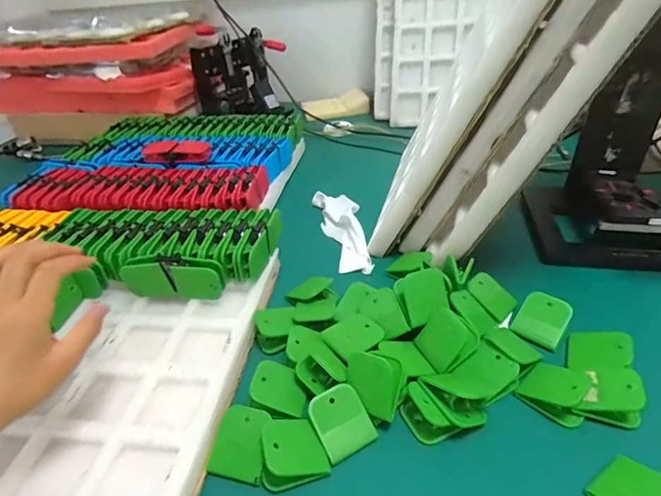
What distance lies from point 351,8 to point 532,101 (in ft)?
2.50

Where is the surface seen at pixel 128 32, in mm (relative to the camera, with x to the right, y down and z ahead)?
(-418, -446, 851)

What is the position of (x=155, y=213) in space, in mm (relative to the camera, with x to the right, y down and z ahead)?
(-244, -49, 573)

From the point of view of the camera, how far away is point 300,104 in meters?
1.12

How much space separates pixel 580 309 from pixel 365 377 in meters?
0.36

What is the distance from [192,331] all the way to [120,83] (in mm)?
687

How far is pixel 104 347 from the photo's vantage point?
43.8cm

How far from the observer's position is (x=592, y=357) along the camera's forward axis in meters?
0.40

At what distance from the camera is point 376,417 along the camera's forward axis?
0.37 meters

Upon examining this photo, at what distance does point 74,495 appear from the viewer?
317 mm

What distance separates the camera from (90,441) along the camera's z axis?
35.2 centimetres

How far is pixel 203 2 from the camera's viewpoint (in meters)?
1.02

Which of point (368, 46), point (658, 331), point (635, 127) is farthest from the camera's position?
point (368, 46)

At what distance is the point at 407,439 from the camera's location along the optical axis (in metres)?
0.36

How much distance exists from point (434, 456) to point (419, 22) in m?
0.88

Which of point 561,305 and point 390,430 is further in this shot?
point 561,305

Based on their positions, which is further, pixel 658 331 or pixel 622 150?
pixel 622 150

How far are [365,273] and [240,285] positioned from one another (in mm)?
165

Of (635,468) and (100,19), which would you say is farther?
(100,19)

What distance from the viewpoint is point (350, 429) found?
362 millimetres

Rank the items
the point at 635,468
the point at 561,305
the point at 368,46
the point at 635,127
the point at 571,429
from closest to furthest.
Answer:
the point at 635,468
the point at 571,429
the point at 561,305
the point at 635,127
the point at 368,46

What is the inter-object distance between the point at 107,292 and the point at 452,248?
423mm

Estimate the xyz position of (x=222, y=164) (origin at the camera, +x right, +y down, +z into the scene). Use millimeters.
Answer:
(-181, -138, 687)
